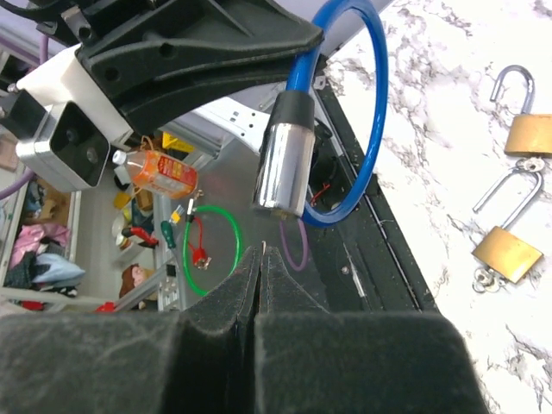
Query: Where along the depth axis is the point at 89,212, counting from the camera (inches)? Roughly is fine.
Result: I'd say 98 in.
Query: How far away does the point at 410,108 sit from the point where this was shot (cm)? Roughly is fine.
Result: The depth is 55 cm.
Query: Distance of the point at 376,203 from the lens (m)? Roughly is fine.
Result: Maybe 0.54 m.
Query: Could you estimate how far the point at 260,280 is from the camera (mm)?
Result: 102 mm or so.
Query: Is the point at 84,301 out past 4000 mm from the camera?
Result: No
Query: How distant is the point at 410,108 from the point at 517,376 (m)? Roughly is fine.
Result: I get 0.39 m.
